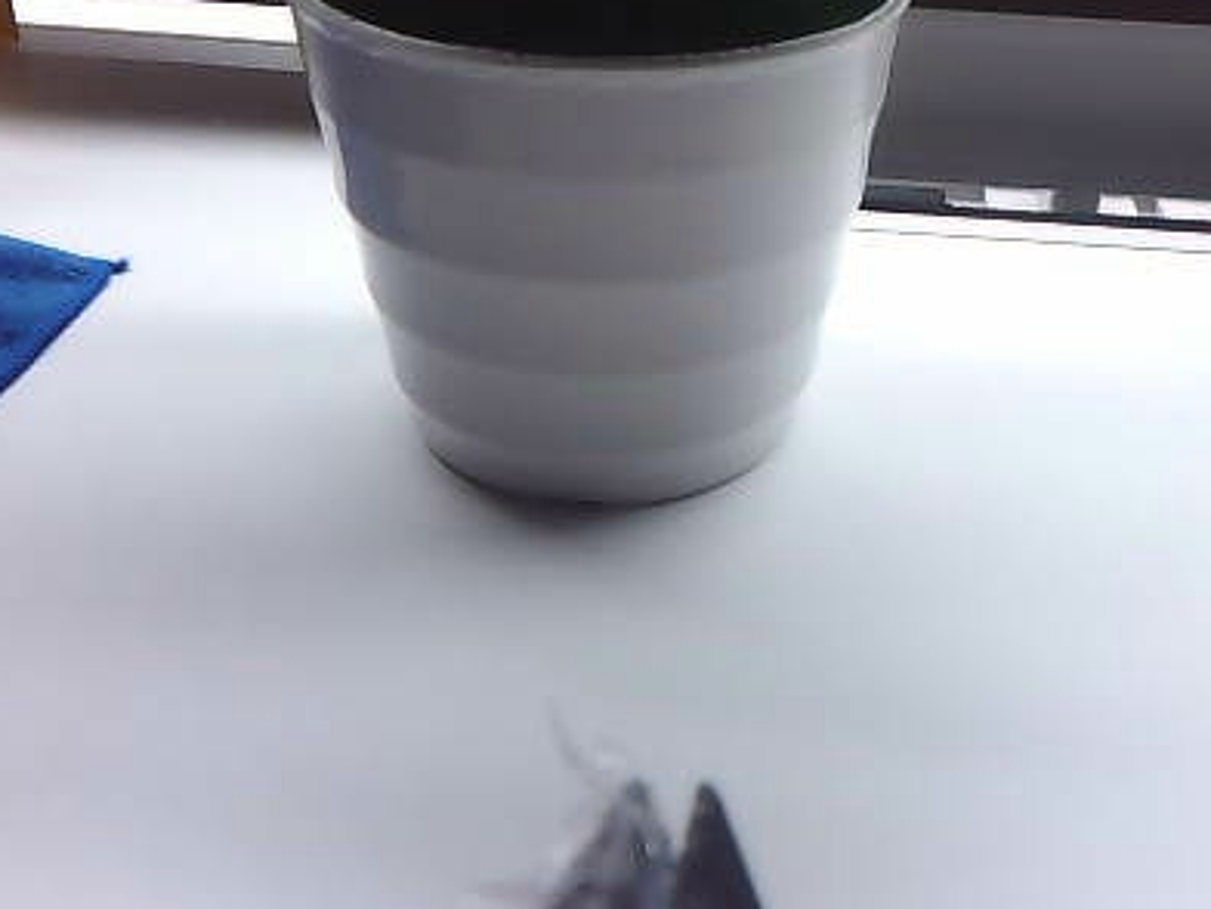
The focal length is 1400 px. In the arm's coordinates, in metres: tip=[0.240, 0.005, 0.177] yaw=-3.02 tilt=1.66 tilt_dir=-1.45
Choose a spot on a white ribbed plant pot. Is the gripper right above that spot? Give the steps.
White ribbed plant pot: pixel (597, 230)
Spot straight below the gripper: below the picture
Error right in the picture ≈ -0.038 m
Error up in the picture ≈ 0.227 m
Picture right, in the arm's axes = (cos(yaw), sin(yaw)) = (cos(-3.02), sin(-3.02)) = (-0.993, -0.121)
Picture up, in the arm's axes = (-sin(yaw), cos(yaw)) = (0.121, -0.993)
Move = error right × picture right + error up × picture up = -0.038 × (-0.993, -0.121) + 0.227 × (0.121, -0.993) = (0.065, -0.221) m
Target = tip + move = (0.240, 0.005) + (0.065, -0.221) = (0.305, -0.216) m
Length of the move = √(0.065² + (-0.221)²) = 0.230 m
Lined up (within 0.02 m)? 0.230 ≥ 0.02, so no
